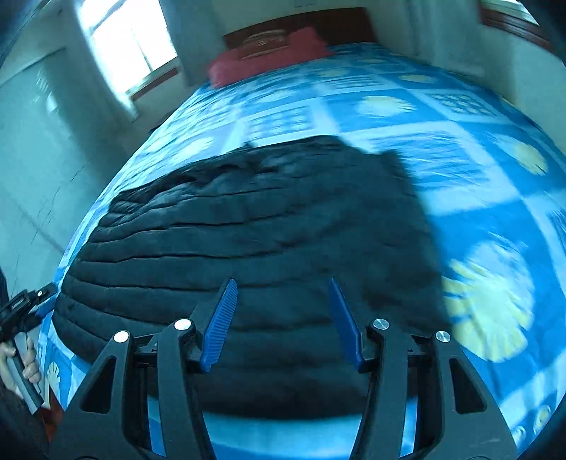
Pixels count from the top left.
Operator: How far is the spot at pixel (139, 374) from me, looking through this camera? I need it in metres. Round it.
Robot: 0.05 metres
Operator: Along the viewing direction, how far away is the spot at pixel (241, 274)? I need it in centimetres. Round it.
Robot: 18 centimetres
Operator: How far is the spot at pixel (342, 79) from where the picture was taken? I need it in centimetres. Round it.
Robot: 58 centimetres
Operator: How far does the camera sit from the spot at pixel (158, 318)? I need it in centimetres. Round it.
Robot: 17 centimetres
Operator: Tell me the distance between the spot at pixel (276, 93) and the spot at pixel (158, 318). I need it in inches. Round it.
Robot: 28 inches
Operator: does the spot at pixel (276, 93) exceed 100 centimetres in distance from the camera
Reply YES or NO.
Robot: NO
